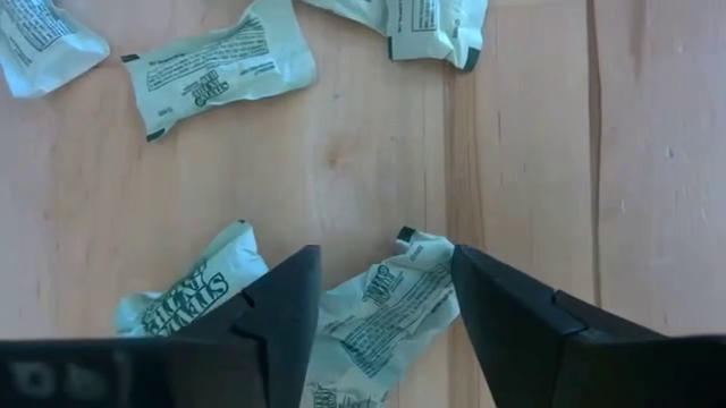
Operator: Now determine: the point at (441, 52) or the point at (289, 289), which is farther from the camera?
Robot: the point at (441, 52)
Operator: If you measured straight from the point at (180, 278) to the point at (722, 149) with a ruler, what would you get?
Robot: roughly 169 mm
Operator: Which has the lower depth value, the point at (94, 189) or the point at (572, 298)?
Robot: the point at (572, 298)
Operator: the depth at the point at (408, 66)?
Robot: roughly 115 mm
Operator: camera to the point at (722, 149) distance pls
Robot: roughly 107 mm
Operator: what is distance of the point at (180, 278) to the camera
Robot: roughly 120 mm
